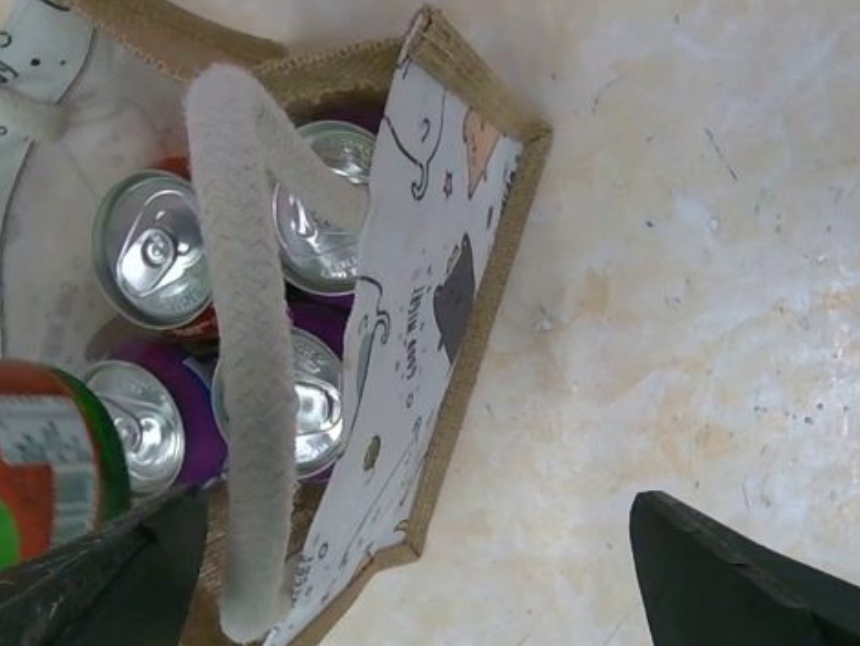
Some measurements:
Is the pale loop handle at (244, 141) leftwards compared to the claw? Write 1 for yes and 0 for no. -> 1
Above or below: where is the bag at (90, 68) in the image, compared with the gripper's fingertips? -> Above
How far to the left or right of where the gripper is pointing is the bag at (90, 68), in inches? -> 4.2 in left
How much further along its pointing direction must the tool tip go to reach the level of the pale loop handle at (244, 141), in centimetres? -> About 2.1 cm
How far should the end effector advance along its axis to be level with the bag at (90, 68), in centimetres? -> About 14.9 cm
